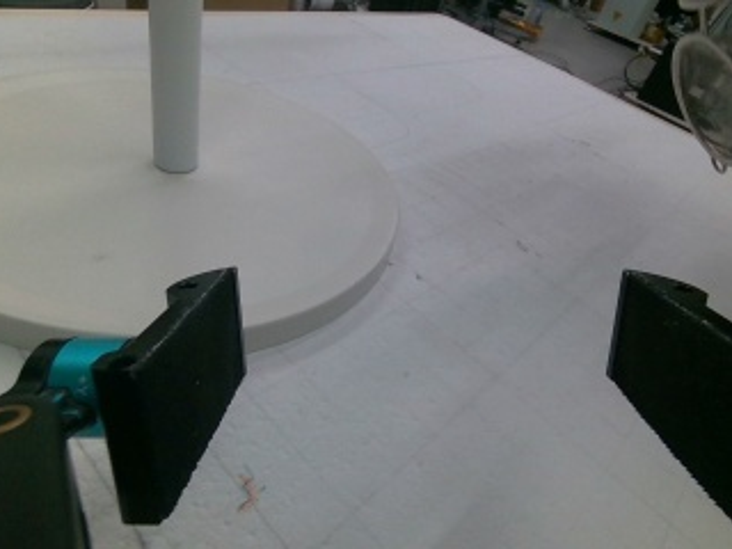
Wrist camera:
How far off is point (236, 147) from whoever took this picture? 25.7 cm
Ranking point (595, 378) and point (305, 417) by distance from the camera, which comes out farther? point (595, 378)
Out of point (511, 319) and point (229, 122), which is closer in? point (511, 319)
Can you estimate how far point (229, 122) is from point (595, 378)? 22.4 cm
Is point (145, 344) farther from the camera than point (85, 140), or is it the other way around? point (85, 140)
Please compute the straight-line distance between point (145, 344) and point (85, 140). 19.9 cm
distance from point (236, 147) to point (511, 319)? 16.1 cm
